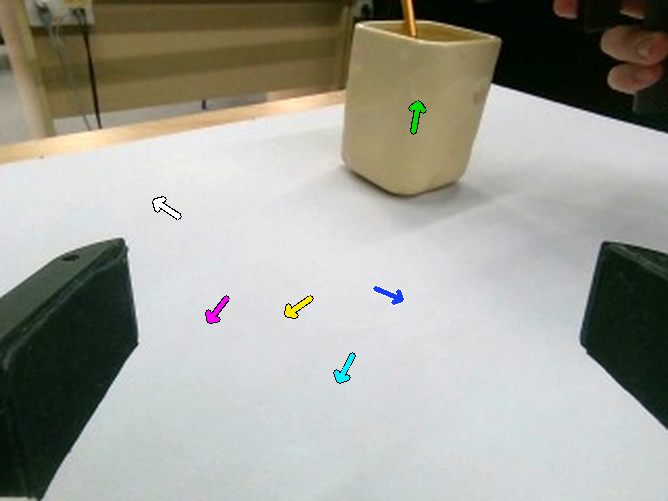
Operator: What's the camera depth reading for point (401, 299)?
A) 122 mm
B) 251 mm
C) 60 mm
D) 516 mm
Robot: B
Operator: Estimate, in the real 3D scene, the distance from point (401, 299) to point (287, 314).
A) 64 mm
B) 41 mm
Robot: A
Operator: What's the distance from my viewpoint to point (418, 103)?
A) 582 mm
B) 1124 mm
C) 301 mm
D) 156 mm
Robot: C
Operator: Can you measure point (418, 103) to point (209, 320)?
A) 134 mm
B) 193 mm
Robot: B
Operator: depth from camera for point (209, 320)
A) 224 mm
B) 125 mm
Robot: A
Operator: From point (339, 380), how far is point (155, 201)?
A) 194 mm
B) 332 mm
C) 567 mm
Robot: A
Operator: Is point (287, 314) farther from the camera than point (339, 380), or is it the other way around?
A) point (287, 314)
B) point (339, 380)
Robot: A
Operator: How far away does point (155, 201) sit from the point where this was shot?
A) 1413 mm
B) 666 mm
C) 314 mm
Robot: C
